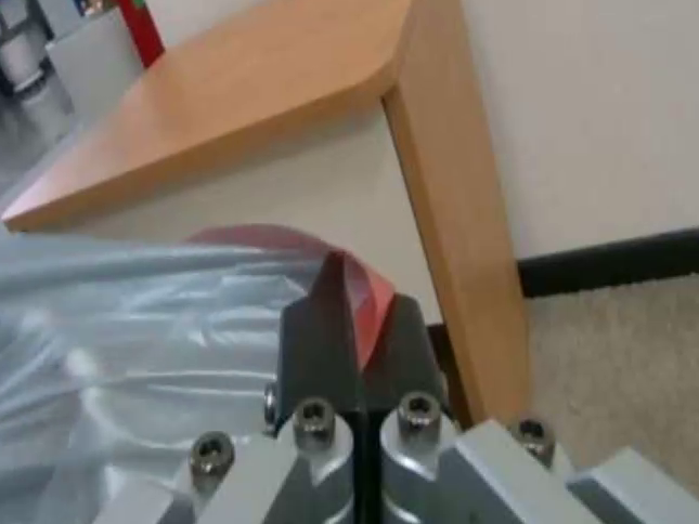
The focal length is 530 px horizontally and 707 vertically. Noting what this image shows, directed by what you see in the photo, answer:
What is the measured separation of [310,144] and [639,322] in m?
0.574

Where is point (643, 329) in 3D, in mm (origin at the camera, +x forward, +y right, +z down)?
(739, 389, 67)

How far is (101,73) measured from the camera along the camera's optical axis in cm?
106.8

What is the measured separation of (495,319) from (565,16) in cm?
29.4

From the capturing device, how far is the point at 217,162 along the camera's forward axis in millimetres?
382

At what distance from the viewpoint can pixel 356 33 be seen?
16.11 inches

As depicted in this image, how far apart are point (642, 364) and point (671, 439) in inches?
3.50

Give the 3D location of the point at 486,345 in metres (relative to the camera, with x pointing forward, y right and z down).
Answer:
(0.517, 0.127, 0.059)

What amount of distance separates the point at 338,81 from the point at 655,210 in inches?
22.79

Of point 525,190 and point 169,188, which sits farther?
point 525,190

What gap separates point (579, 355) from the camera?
0.749 meters

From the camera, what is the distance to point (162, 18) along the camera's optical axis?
2.443 ft

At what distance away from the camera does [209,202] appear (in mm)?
424

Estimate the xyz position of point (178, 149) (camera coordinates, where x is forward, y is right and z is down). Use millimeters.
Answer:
(386, -130, -64)

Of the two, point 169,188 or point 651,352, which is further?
point 651,352

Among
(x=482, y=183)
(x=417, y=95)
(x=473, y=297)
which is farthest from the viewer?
(x=482, y=183)

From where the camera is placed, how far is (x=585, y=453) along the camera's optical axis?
2.157 feet

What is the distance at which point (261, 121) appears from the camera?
35.4cm

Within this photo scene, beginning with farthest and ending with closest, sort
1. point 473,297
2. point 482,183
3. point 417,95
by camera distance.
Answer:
point 482,183 → point 473,297 → point 417,95

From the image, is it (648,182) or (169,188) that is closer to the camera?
(169,188)

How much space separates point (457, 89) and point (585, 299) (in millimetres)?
388

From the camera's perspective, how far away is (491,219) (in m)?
0.653

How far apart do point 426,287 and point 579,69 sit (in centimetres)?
38.7
